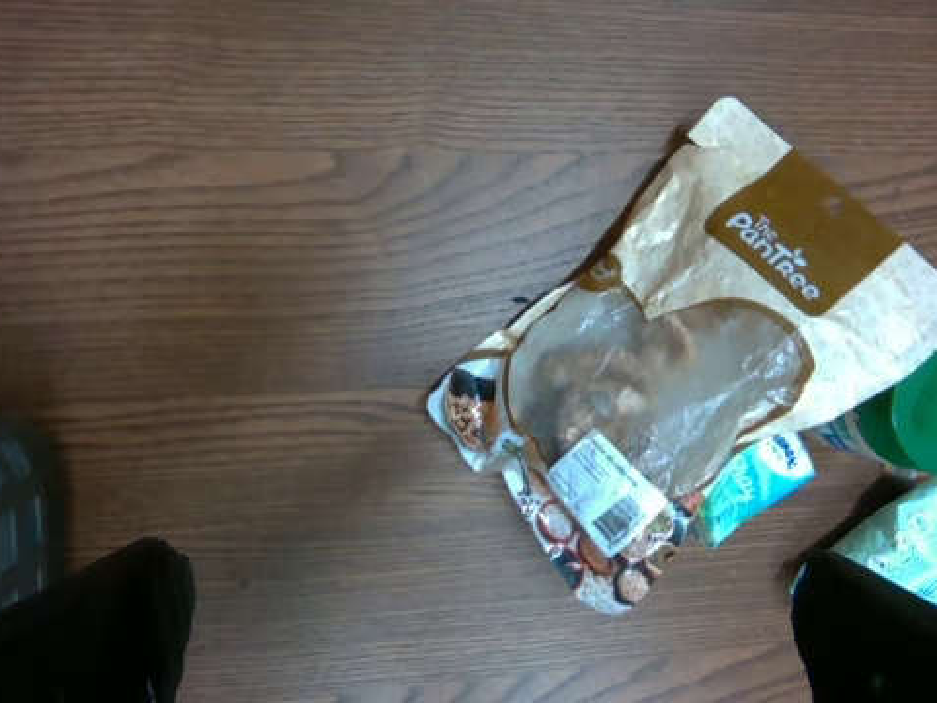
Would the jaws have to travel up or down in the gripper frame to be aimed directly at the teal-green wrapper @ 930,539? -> down
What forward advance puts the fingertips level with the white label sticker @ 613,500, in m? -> 0.161
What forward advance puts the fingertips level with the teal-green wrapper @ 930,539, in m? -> 0.194
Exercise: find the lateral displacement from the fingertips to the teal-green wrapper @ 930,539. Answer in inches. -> right 9.5
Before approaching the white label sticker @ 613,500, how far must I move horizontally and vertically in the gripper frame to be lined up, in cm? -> right 5.8 and down 11.6
